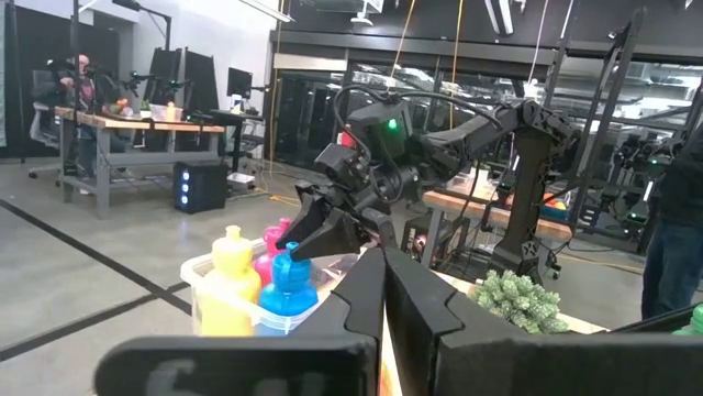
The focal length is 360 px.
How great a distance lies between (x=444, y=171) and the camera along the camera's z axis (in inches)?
19.92

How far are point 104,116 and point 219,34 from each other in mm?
2278

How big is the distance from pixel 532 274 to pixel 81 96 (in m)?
3.848

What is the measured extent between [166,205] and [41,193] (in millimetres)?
1097

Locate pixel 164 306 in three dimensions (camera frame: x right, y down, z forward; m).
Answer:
(-1.079, 0.596, 2.009)

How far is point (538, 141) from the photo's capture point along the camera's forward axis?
0.611m

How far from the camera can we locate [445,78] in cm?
457.0

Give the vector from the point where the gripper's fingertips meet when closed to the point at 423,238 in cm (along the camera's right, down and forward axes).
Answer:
(51.0, 25.6, 256.0)

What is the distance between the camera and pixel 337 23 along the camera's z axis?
4.792m

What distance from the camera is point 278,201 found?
444.1 cm

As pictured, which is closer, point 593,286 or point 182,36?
point 593,286

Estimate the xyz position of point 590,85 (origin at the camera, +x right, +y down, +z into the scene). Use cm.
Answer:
(259.4, -127.3, 386.6)

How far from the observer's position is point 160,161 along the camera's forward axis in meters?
3.349

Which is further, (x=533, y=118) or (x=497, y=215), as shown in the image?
(x=497, y=215)

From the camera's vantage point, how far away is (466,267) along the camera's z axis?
260.4cm

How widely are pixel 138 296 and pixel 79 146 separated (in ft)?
6.332

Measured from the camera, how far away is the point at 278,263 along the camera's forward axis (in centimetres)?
42.8

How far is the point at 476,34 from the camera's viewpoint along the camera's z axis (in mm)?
4266

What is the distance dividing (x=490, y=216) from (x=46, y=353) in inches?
85.61

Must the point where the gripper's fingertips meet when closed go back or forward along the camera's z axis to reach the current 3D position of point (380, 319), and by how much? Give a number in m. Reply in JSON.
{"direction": "back", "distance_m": 0.045}

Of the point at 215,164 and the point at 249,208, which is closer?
the point at 215,164

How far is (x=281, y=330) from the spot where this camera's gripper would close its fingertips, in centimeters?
30.0

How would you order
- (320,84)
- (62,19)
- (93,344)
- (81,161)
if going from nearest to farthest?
(93,344) → (81,161) → (62,19) → (320,84)

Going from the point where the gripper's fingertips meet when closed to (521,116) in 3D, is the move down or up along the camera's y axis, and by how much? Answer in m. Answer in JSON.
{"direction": "up", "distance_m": 0.157}

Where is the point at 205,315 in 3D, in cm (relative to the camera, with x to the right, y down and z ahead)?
(-17.6, 13.5, 42.1)

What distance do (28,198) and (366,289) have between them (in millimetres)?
4282

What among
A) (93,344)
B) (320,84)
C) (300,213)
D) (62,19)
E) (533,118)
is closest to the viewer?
(300,213)
